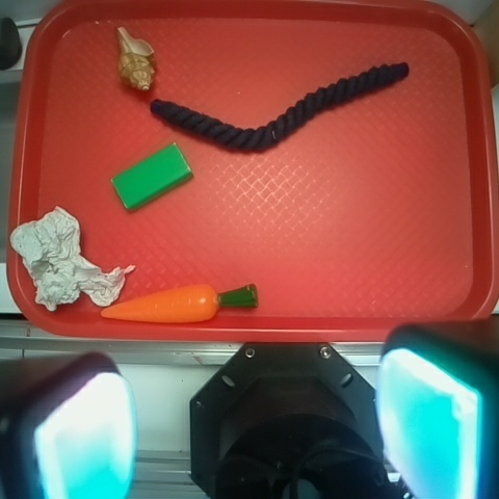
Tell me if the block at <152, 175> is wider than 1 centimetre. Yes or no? Yes.
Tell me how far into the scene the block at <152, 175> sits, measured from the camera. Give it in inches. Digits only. 11.0
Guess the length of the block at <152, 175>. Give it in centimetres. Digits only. 6.2
